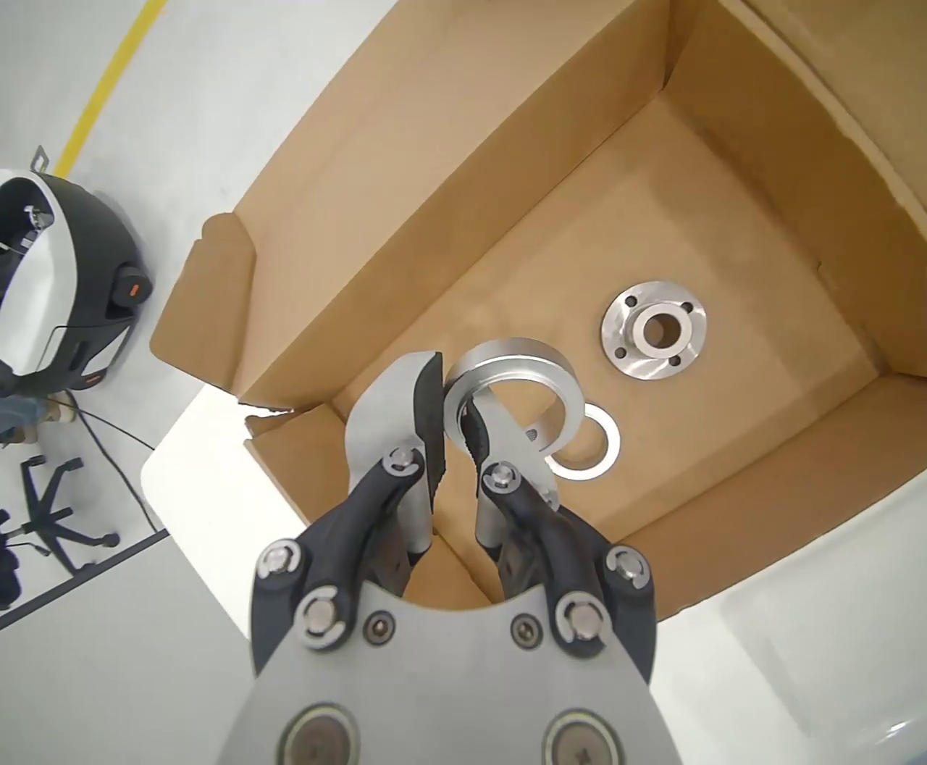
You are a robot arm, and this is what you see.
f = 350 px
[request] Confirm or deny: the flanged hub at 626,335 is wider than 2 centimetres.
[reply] Yes
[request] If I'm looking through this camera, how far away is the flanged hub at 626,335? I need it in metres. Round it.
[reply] Roughly 0.19 metres.
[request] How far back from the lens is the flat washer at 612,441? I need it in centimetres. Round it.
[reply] I'd say 21 centimetres.
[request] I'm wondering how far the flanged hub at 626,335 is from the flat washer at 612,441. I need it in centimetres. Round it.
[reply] About 6 centimetres, straight-line.
